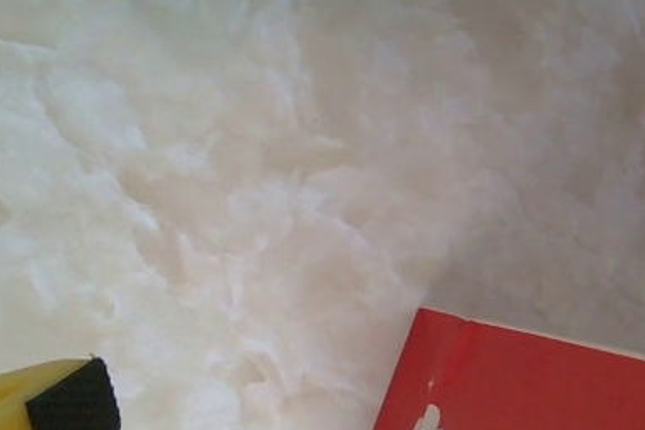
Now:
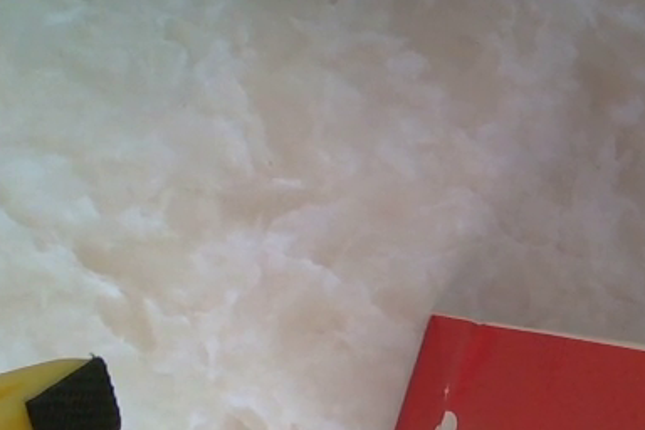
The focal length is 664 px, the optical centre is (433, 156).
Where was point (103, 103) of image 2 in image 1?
[163, 38]
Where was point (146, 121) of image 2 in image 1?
[202, 62]
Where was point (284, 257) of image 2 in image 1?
[316, 213]
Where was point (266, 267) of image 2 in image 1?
[298, 220]
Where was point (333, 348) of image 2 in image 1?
[351, 307]
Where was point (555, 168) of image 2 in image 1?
[582, 165]
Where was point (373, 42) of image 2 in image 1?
[426, 18]
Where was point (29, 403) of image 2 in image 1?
on the gripper
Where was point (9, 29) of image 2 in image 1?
out of view
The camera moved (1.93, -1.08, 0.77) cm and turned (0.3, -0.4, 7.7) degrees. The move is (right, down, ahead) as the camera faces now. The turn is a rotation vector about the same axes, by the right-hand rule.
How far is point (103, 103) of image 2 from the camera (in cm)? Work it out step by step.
In image 1: (163, 38)
Lens distortion: small
Without the rotation = (163, 38) rotated by (-0.3, 0.4, -7.7) degrees = (156, 79)
Shift in x = 156 - 103 = 53 px
Pixels from centre = 156 - 433 = -277 px
Depth = (focal length × move right - pixels from centre × move ahead) / shift = (664 × 1.93 - (-277) × 0.77) / 53 = (1281.52 - (-213.29)) / 53 = 1494.81 / 53 = 28.2 cm
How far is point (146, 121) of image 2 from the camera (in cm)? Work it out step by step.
In image 1: (202, 62)
Lens distortion: small
Without the rotation = (202, 62) rotated by (-0.3, 0.4, -7.7) degrees = (197, 97)
Shift in x = 197 - 146 = 51 px
Pixels from centre = 197 - 433 = -236 px
Depth = (focal length × move right - pixels from centre × move ahead) / shift = (664 × 1.93 - (-236) × 0.77) / 51 = (1281.52 - (-181.72)) / 51 = 1463.24 / 51 = 28.7 cm
